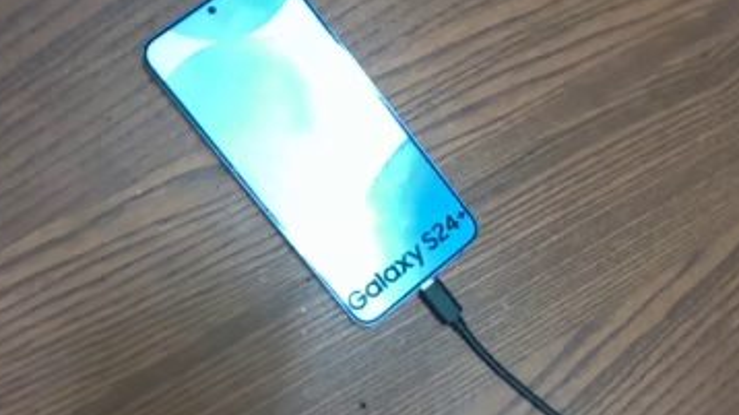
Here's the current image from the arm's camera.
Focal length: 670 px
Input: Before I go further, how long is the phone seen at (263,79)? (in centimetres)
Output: ~15.8 cm.
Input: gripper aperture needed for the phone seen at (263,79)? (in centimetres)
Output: ~7.5 cm.
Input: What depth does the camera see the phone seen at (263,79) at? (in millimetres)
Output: ~299 mm.
